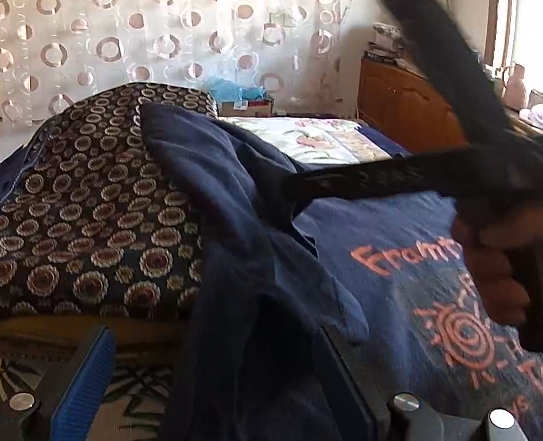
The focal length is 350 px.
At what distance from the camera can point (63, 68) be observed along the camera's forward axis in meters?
1.584

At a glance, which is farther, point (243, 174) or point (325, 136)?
point (325, 136)

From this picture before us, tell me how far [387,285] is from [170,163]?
0.177 meters

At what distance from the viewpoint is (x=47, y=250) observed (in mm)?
153

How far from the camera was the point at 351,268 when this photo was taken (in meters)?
0.267

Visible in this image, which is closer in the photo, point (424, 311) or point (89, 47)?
point (424, 311)

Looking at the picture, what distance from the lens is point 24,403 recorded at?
0.059 m

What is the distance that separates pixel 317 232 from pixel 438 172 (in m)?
0.161

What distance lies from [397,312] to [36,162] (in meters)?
0.301

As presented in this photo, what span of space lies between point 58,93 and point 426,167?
2075mm

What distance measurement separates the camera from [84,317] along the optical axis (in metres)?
0.141

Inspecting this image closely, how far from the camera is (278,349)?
0.193m

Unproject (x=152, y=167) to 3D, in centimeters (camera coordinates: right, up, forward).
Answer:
(-8.0, 3.7, 23.0)

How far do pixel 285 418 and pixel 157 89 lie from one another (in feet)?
1.090

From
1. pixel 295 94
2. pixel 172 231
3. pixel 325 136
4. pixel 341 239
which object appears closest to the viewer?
pixel 172 231

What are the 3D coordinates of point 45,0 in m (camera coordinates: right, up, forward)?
(-1.135, 1.227, 1.336)

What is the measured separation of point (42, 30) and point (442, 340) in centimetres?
211.8

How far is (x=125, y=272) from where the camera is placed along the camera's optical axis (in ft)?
0.470

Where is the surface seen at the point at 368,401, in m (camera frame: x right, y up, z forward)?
(0.025, -0.043, 0.075)

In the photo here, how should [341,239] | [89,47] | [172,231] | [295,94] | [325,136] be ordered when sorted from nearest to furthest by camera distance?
[172,231]
[341,239]
[325,136]
[89,47]
[295,94]

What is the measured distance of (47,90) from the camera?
5.287ft

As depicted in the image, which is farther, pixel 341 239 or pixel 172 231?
pixel 341 239

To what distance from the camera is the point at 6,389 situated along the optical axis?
141 millimetres
